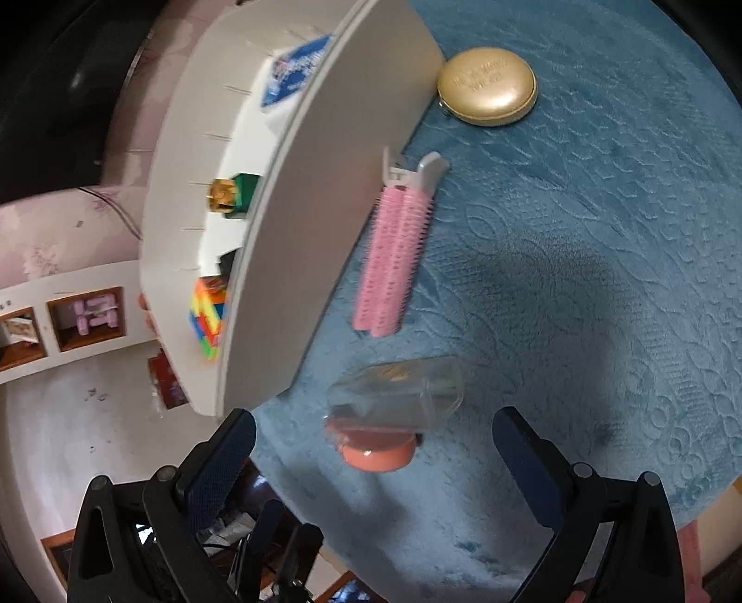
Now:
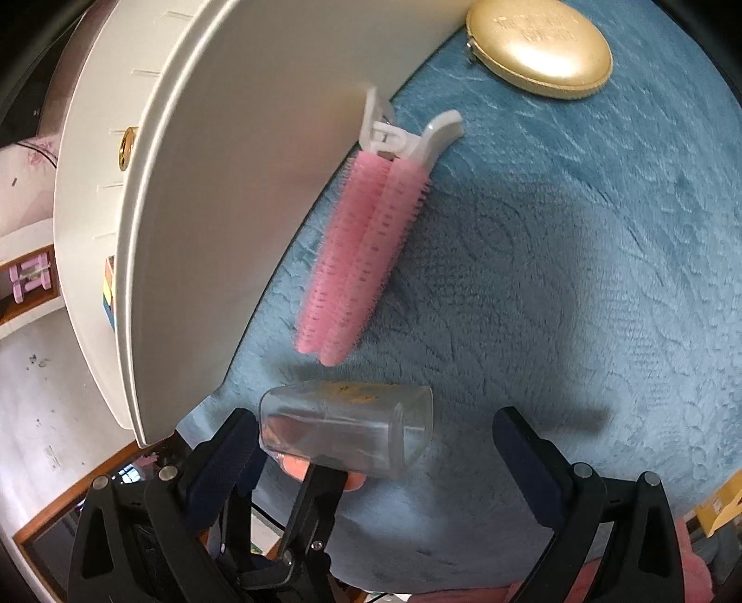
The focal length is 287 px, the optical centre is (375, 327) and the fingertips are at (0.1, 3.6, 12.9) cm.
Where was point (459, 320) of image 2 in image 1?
[467, 295]
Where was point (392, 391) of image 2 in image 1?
[425, 364]
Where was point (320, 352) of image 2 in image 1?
[371, 327]
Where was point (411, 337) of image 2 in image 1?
[436, 314]
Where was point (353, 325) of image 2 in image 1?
[393, 303]
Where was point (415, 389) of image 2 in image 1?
[444, 359]
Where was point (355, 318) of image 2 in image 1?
[394, 297]
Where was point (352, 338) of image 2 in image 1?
[393, 315]
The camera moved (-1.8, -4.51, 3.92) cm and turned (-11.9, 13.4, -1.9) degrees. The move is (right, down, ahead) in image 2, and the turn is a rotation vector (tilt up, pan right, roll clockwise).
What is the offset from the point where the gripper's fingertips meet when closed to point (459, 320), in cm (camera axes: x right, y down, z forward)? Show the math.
In image 1: (467, 295)
Lens distortion: small
With the camera's turn undone = (467, 295) rotated by (11.9, -13.4, 1.9) degrees = (401, 237)
Disparity in y = 237 - 320 = -83 px
Pixels from centre = 237 - 327 = -90 px
Depth = (focal length · move down - pixels from centre · move ahead) / disparity = (287 · (-4.51) - (-90) · 3.92) / (-83) = (-1294.37 - (-352.8)) / (-83) = -941.57 / (-83) = 11.3 cm
Right of the camera = (x - centre x) · depth / focal length = (459 - 375) · 11.3 / 287 = 3.3 cm
Down from the camera = (y - centre y) · depth / focal length = (320 - 327) · 11.3 / 287 = -0.3 cm
Offset = (right, down, depth) - fingertips = (3.3, -0.3, 11.3) - (0.1, 3.6, 12.9) = (3.2, -3.9, -1.6) cm
Between the fingers? no
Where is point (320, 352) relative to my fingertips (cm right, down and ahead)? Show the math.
In image 1: (371, 327)
Lens distortion: small
With the camera's turn undone = (371, 327) rotated by (11.9, -13.4, 1.9) degrees = (302, 264)
Disparity in y = 264 - 352 = -88 px
Pixels from centre = 264 - 327 = -63 px
Depth = (focal length · move down - pixels from centre · move ahead) / disparity = (287 · (-4.51) - (-63) · 3.92) / (-88) = (-1294.37 - (-246.96)) / (-88) = -1047.41 / (-88) = 11.9 cm
Right of the camera = (x - centre x) · depth / focal length = (320 - 375) · 11.9 / 287 = -2.3 cm
Down from the camera = (y - centre y) · depth / focal length = (352 - 327) · 11.9 / 287 = 1.0 cm
Offset = (right, down, depth) - fingertips = (-2.3, 1.0, 11.9) - (0.1, 3.6, 12.9) = (-2.4, -2.6, -1.0) cm
Between the fingers? no
